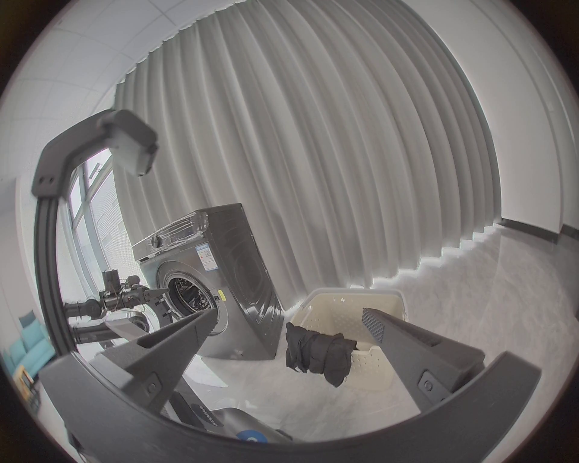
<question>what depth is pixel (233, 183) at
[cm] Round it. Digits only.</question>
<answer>90</answer>
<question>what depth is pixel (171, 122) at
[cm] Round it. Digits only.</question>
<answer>86</answer>
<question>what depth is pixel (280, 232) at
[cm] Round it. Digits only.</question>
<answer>101</answer>
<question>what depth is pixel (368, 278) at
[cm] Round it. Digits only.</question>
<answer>96</answer>
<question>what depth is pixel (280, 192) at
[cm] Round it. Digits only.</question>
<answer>91</answer>
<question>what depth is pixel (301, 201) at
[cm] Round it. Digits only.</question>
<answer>97</answer>
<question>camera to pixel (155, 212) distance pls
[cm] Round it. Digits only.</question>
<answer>100</answer>
